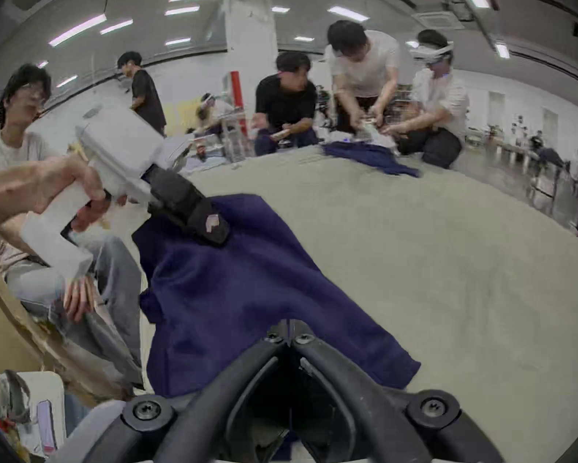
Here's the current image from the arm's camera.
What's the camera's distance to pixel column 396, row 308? ~23.8 cm.
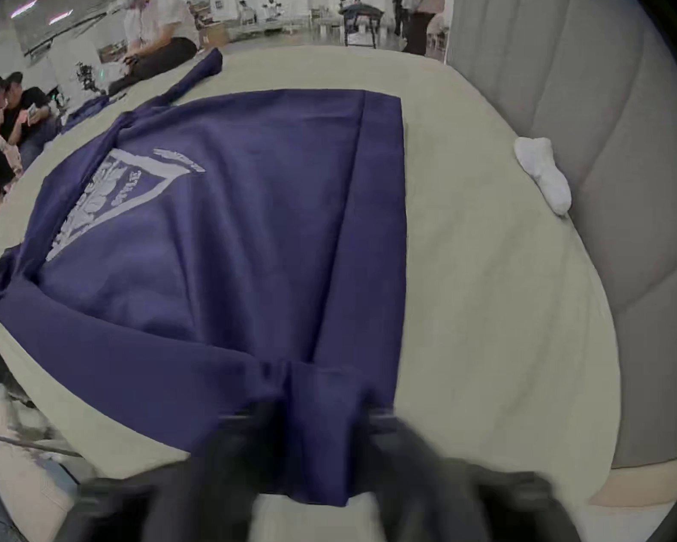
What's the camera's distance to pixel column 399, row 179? ~21.3 cm.
